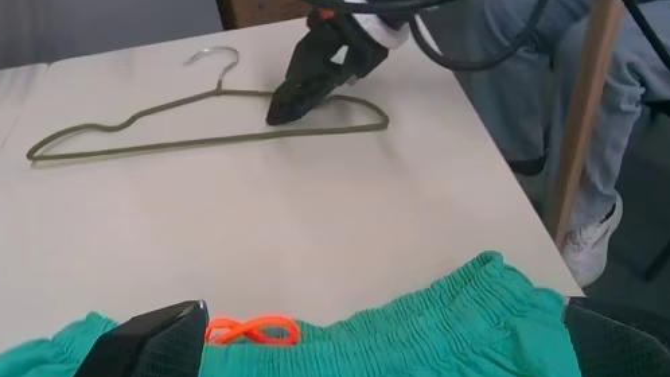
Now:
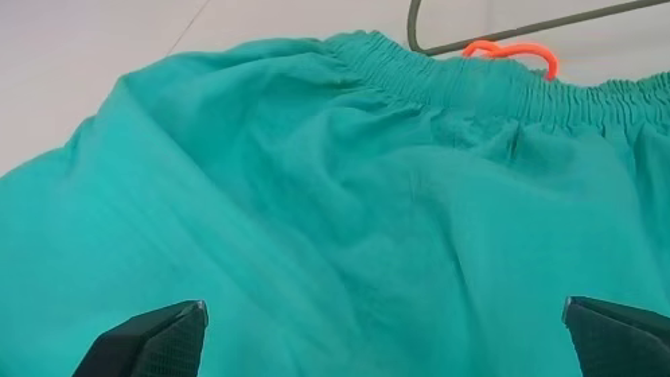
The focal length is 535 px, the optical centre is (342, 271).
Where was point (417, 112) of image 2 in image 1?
out of view
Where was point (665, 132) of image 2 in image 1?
out of view
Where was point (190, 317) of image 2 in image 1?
on the gripper
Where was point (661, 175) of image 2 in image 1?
out of view
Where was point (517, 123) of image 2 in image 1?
out of view
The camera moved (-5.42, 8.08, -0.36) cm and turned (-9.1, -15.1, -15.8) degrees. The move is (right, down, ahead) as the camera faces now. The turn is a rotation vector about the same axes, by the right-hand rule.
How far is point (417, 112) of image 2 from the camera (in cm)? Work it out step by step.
In image 1: out of view, so can't triangulate
Depth ≈ 23.5 cm
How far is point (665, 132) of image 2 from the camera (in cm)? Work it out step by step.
In image 1: out of view, so can't triangulate
Depth ≈ 20.9 cm
